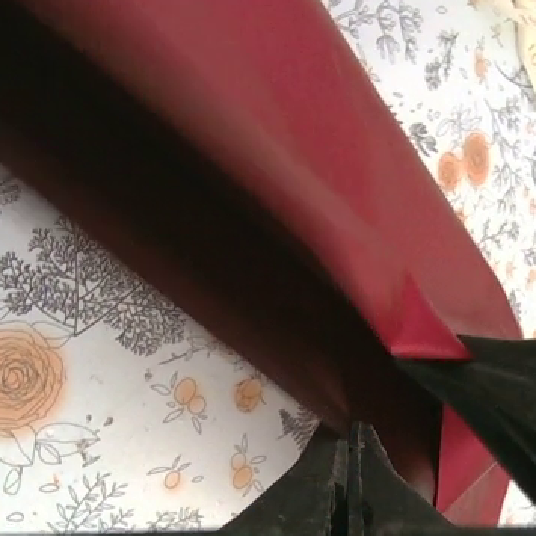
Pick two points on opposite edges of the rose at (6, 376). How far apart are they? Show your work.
Actual size ~ 3.8 cm
Edge pixels: (1, 329), (13, 430)
Apparent size = sqrt((13 - 1)**2 + (430 - 329)**2) = 102 px
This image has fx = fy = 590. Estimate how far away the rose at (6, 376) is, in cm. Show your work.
Depth = focal length * actual size / apparent size = 590 * 3.8 / 102 = 22.0 cm
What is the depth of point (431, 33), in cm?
39.0
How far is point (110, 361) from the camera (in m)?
0.250
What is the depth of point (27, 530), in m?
0.232
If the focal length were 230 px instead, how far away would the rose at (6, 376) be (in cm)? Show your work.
Depth = focal length * actual size / apparent size = 230 * 3.8 / 102 = 8.6 cm
